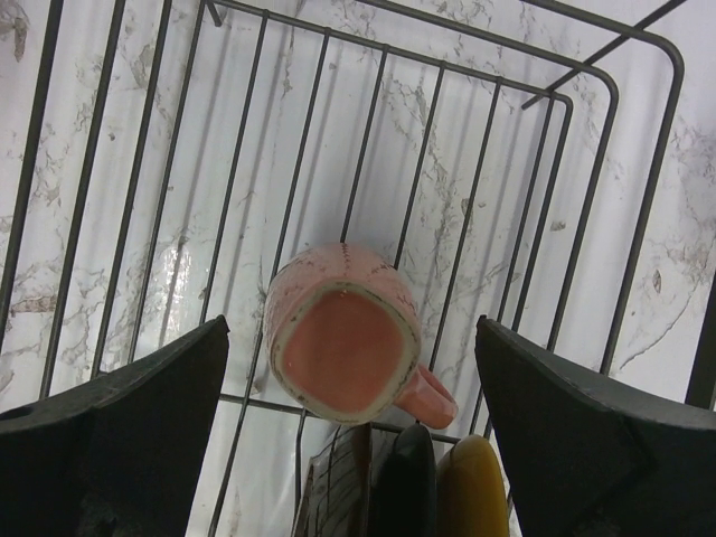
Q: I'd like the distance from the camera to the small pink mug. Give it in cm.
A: About 13.6 centimetres.
